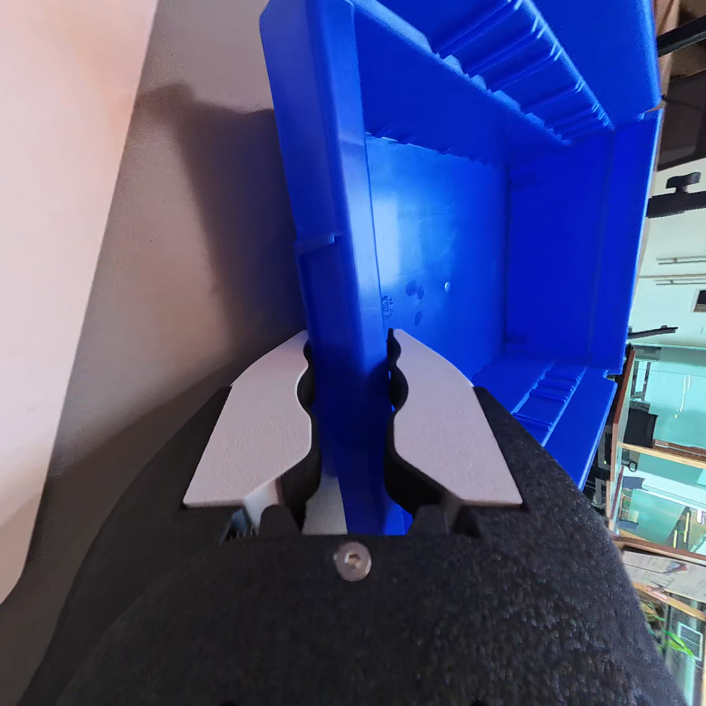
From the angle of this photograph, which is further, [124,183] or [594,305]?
[594,305]

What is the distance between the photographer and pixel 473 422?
8.1 centimetres

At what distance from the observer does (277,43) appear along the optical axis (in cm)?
8.5

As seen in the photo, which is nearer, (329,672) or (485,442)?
(329,672)

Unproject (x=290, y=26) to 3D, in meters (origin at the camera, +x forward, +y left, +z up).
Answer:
(0.080, 0.017, 0.088)

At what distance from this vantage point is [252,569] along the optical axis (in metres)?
0.048

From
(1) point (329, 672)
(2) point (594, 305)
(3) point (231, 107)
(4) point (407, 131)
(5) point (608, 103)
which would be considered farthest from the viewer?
(2) point (594, 305)

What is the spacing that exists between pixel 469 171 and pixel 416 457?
23.0 cm

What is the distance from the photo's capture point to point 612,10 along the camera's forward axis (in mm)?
116

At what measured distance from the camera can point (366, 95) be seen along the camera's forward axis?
118 millimetres

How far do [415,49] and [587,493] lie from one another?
5.216 meters

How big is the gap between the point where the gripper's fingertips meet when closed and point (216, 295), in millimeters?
62

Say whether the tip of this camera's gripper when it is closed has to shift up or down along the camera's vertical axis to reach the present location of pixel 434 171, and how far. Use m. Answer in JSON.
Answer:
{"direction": "up", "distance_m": 0.108}

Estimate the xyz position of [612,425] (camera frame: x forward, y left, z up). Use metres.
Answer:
(2.327, -2.041, -0.573)

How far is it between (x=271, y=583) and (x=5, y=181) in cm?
11.2

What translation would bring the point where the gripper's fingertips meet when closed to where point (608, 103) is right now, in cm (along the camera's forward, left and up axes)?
(4.2, -16.1, 14.9)

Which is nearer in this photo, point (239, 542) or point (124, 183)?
point (239, 542)

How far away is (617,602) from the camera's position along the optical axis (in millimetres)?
48

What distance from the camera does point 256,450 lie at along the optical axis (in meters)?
0.073

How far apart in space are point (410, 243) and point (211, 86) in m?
0.119

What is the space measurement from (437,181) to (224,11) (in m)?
0.134

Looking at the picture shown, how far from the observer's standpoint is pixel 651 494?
14.876 ft

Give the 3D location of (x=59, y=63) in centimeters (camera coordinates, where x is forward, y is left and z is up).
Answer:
(7.8, 7.7, 7.6)

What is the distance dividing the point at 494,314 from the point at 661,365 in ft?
21.094

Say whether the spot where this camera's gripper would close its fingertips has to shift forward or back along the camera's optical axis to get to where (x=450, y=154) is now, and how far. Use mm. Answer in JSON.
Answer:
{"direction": "forward", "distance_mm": 55}

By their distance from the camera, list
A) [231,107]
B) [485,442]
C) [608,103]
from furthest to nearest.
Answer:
[608,103] > [231,107] > [485,442]

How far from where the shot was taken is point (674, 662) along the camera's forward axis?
4117 millimetres
